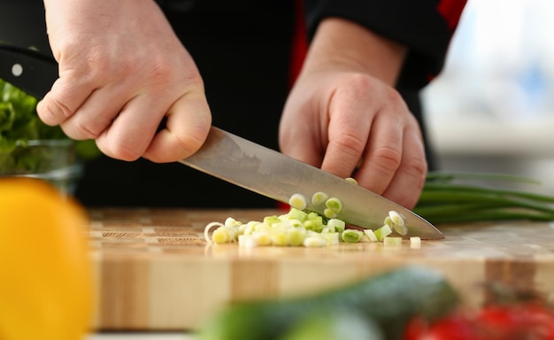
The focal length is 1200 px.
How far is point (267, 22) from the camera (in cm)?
108.8
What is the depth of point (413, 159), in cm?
86.6
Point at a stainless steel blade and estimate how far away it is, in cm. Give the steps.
Position in the image: (296, 181)
Edges: (201, 148), (443, 236)
Size in pixels = √((443 - 201)² + (236 - 148)²) = 258 px
Real size ≈ 17.5 cm
Distance = focal length · real size / size in pixels = 1200 · 17.5 / 258 = 81.4 cm
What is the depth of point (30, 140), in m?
0.925
